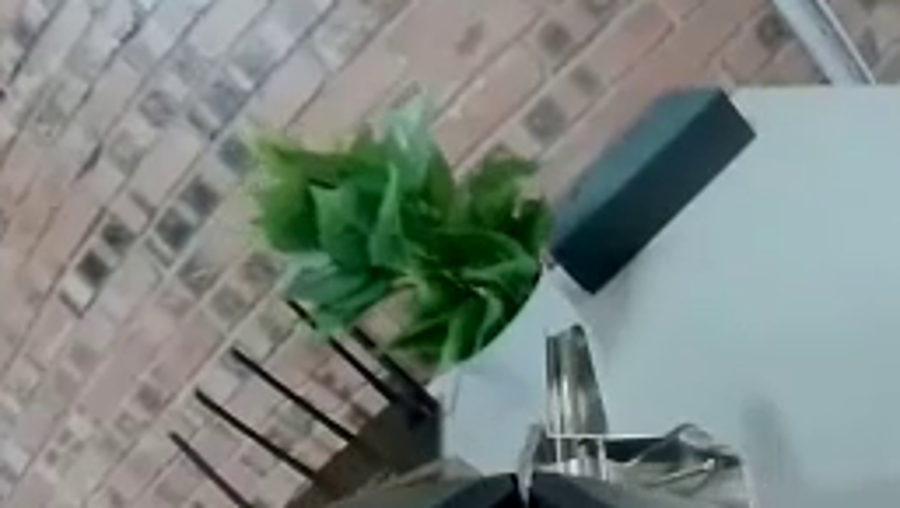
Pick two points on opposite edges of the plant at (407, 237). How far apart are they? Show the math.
Physical span ≈ 20.2 cm
Opposite edges: (253, 180), (539, 286)
Span in the image = sqrt((539 - 253)^2 + (286 - 180)^2) = 305 px
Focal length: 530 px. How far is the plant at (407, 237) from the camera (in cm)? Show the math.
Depth = focal length * physical span / span in the image = 530 * 20.2 / 305 = 35.1 cm
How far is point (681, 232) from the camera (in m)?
0.495
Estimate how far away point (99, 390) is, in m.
0.662
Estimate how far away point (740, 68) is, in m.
0.655
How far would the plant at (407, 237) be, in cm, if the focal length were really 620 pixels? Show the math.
Depth = focal length * physical span / span in the image = 620 * 20.2 / 305 = 41.1 cm
